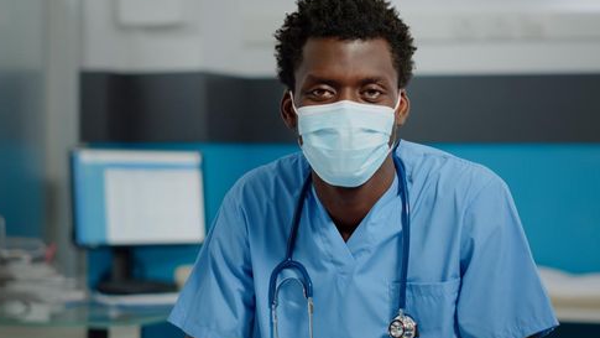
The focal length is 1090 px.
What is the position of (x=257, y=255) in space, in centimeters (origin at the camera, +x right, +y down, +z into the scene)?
(-6, 12, 156)

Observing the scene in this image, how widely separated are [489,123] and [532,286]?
5.73 ft

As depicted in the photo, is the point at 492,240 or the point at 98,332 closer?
the point at 492,240

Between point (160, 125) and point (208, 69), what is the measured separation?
22cm

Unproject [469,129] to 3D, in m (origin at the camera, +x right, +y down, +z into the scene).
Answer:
(0.50, -0.12, 3.18)

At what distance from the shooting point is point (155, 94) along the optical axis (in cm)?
329

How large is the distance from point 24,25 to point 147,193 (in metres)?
0.68

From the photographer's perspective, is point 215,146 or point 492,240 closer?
point 492,240

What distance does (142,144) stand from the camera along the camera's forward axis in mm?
3300

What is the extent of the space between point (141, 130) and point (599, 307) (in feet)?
4.75

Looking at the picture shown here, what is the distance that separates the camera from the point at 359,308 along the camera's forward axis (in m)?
1.49

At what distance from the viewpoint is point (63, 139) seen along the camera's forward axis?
132 inches

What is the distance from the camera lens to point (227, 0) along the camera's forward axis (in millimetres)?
3354

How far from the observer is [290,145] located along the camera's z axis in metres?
3.35

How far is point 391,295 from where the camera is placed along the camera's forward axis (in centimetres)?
149

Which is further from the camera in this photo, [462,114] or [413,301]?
[462,114]

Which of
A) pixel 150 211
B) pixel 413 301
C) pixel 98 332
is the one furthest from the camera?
pixel 150 211

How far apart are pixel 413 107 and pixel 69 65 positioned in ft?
3.48

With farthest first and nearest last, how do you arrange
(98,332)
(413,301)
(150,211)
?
(150,211)
(98,332)
(413,301)

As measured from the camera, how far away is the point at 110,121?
3312 mm

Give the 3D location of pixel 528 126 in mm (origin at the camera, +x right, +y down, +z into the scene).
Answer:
(667, -122, 3143)

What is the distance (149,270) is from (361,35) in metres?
1.98

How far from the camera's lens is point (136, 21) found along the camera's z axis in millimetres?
3302
